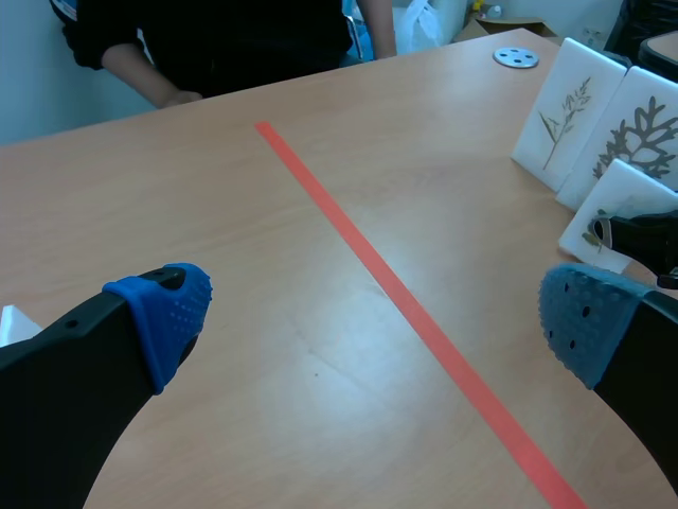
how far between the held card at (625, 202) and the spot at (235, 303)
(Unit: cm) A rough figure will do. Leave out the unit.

35

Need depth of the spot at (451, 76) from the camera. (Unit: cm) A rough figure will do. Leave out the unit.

65

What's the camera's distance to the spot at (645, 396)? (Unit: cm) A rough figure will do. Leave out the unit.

8

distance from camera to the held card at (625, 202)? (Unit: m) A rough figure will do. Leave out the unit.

0.35

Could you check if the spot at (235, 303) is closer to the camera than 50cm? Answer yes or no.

yes

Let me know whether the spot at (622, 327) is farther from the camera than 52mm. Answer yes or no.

yes

